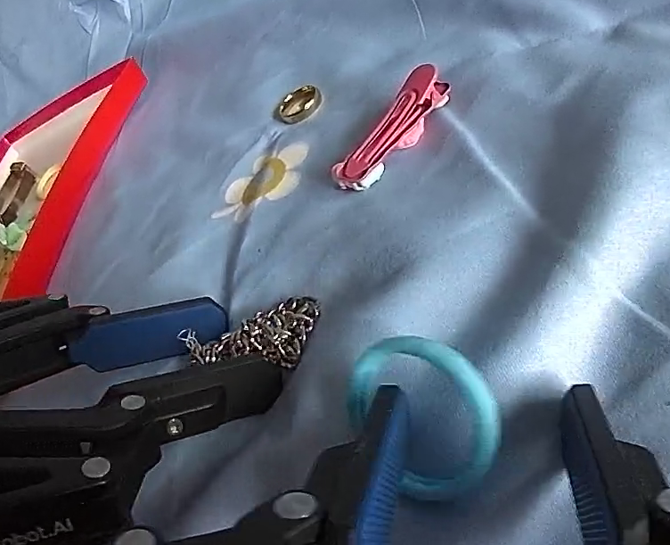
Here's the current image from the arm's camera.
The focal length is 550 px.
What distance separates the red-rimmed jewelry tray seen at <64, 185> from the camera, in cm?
34.5 cm, roughly.
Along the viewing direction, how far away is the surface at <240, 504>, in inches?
The surface at <240, 504> sits about 5.4 in away.
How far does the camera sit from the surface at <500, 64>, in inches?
Maybe 8.2 in.
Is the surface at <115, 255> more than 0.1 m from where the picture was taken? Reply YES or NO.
YES
